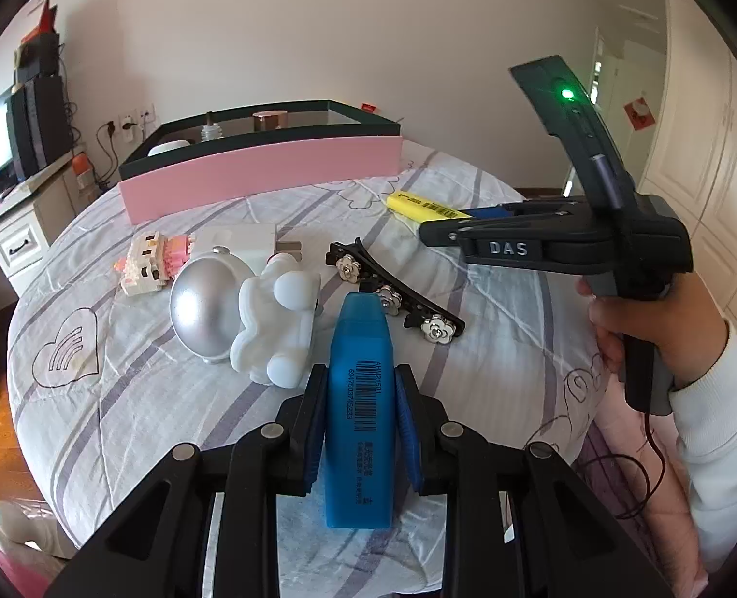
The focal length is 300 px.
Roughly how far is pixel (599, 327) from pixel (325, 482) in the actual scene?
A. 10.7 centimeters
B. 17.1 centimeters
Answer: B.
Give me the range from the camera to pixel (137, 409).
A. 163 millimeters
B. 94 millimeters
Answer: B.
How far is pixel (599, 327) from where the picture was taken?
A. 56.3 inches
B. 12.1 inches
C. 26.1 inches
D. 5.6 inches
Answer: D.
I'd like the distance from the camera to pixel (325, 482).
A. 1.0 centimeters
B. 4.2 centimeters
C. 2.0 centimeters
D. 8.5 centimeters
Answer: D.
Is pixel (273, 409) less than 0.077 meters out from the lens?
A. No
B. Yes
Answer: A.
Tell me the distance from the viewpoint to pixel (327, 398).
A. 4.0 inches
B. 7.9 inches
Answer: A.
